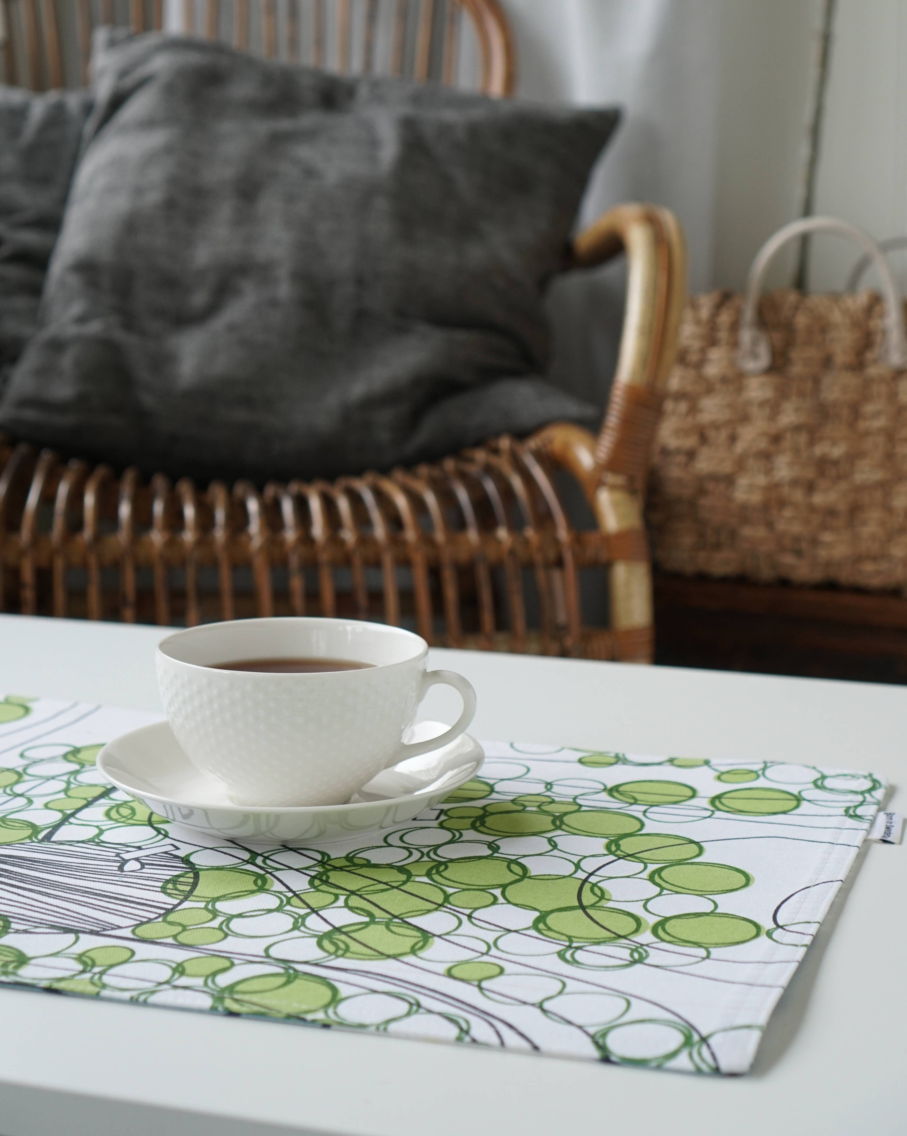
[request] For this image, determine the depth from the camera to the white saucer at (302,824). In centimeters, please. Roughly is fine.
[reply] 66
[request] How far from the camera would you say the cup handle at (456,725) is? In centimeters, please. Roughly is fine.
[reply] 75
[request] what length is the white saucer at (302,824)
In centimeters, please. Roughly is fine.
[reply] 15
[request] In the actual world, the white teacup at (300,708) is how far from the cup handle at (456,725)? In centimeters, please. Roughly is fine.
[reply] 9
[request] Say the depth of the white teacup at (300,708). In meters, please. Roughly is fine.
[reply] 0.68
